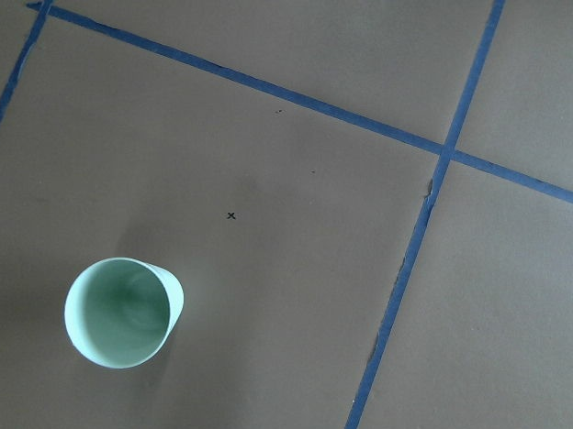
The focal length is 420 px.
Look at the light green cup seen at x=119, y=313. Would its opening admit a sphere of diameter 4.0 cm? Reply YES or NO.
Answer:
YES
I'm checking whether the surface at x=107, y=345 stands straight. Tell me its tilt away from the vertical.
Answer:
5 degrees
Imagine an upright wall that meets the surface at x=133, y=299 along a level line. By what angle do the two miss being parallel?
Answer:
76 degrees
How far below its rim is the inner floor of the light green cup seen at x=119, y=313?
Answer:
8.2 cm
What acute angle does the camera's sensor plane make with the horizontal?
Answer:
5 degrees
